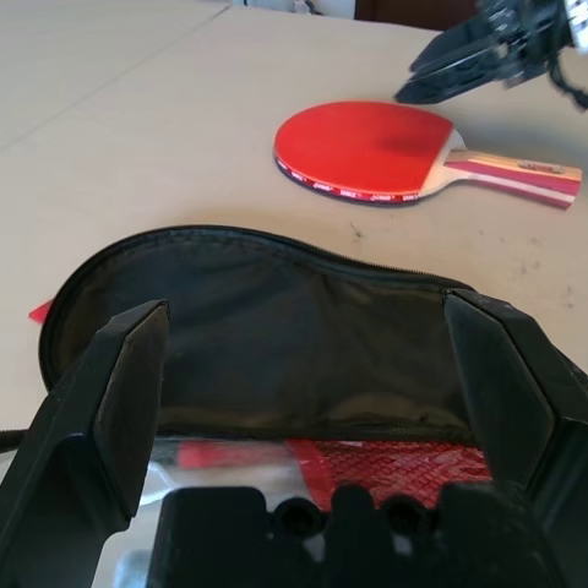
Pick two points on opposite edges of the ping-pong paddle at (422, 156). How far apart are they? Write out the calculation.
Actual span ≈ 24.5 cm
Endpoints: (274, 144), (579, 169)
Span in pixels = √((579 - 274)² + (169 - 144)²) = 306 px
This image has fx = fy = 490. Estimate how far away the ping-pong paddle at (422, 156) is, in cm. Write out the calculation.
Depth = focal length · actual span / span in pixels = 490 · 24.5 / 306 = 39.2 cm
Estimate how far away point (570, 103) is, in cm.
50.5
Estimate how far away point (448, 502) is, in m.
0.06
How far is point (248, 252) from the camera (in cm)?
33.4
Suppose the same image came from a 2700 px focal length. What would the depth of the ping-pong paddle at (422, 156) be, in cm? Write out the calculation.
Depth = focal length · actual span / span in pixels = 2700 · 24.5 / 306 = 216.2 cm
